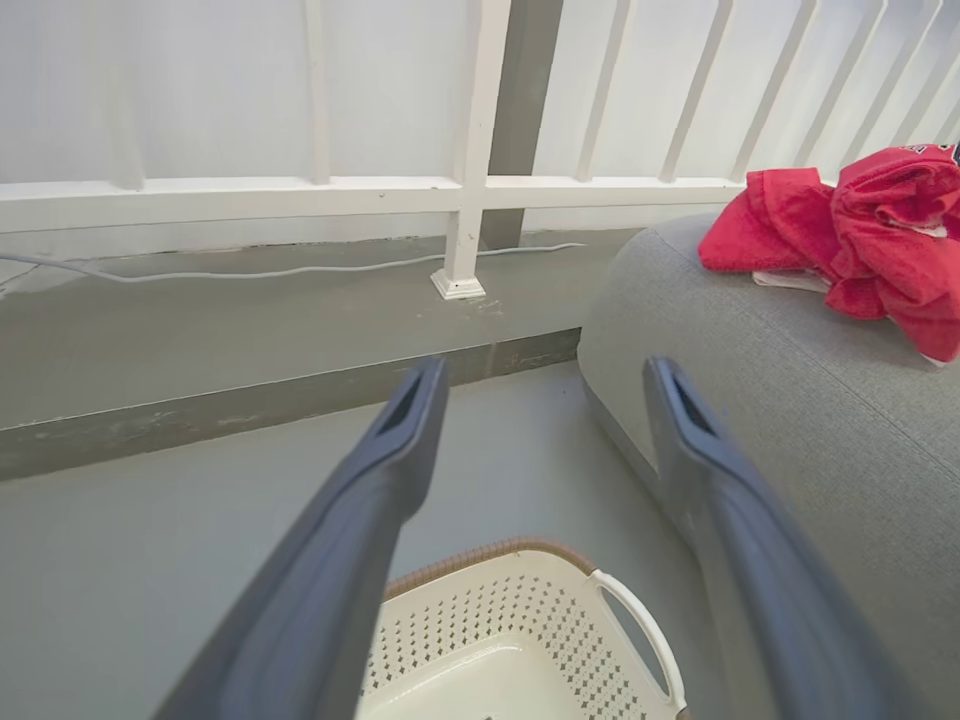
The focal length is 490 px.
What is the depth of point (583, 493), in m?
0.642
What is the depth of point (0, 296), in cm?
61.2
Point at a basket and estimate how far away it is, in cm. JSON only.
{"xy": [501, 638], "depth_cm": 47.4}
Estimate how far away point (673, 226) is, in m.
0.558
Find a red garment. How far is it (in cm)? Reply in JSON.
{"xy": [905, 276], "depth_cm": 35.4}
